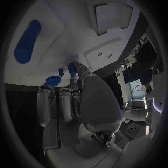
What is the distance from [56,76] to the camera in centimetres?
15.9

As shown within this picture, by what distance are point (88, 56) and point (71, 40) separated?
0.060 metres

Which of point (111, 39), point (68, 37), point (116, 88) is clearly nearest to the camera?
point (68, 37)

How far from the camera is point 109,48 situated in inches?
4.35

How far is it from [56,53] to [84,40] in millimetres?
64

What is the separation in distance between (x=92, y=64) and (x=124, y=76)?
156.7 centimetres

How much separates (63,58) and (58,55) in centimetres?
1.6

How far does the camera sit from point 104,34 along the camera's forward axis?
7.6 centimetres

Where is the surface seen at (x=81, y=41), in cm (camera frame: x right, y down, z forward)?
(-0.3, -7.1, 8.3)

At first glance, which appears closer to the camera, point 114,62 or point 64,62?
point 64,62

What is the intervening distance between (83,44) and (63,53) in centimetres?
4.8

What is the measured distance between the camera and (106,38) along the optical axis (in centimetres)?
8.7

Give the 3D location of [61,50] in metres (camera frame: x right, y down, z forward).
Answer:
(-0.045, -0.056, 0.085)

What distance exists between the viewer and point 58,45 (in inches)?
2.79

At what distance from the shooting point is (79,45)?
0.298 ft

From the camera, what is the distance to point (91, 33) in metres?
0.071

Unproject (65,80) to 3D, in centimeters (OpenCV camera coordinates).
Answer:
(-9.3, -1.2, 24.1)

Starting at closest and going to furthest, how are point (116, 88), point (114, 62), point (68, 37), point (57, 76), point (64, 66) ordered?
point (68, 37) < point (64, 66) < point (57, 76) < point (114, 62) < point (116, 88)

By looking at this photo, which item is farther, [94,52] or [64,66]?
[64,66]

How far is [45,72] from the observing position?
0.115m

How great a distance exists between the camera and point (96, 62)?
0.169 meters

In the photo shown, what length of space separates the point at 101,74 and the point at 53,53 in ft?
1.326

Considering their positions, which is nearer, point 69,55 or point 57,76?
point 69,55
